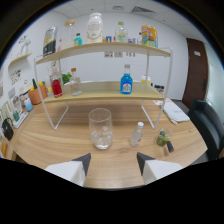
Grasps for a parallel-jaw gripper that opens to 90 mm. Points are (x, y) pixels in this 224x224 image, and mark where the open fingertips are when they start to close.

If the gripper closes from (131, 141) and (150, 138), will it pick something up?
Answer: No

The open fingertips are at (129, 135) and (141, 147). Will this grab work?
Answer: No

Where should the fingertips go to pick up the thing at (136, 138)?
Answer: [[132, 126], [143, 136]]

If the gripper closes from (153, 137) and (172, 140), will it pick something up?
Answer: Yes

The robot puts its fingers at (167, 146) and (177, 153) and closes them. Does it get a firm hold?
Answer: No

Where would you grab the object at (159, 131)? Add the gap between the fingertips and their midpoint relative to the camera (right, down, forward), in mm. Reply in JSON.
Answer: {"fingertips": [[154, 140], [172, 140]], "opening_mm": 89, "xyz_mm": [199, 107, 278]}

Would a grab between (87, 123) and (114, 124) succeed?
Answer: Yes

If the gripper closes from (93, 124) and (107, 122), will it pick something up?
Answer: No

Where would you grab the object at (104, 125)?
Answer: [[86, 125], [114, 121]]

